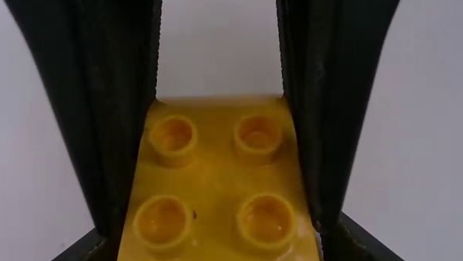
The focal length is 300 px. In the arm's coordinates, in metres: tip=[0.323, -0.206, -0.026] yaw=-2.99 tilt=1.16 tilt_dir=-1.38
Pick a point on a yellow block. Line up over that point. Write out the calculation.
Yellow block: pixel (219, 226)
Where the gripper would land: (224, 226)
Gap right in the picture ≈ 0.003 m
Gap up in the picture ≈ -0.016 m
Picture right, in the arm's axes = (cos(yaw), sin(yaw)) = (cos(-2.99), sin(-2.99)) = (-0.989, -0.151)
Picture up, in the arm's axes = (-sin(yaw), cos(yaw)) = (0.151, -0.989)
Move = gap right * picture right + gap up * picture up = 0.003 * (-0.989, -0.151) + (-0.016) * (0.151, -0.989) = (-0.005, 0.015) m
Goal = tip + move = (0.323, -0.206) + (-0.005, 0.015) = (0.318, -0.191) m
Distance to move = sqrt((-0.005)^2 + 0.015^2) = 0.016 m
Lined up to begin with (within 0.02 m)? 0.016 < 0.02, so yes
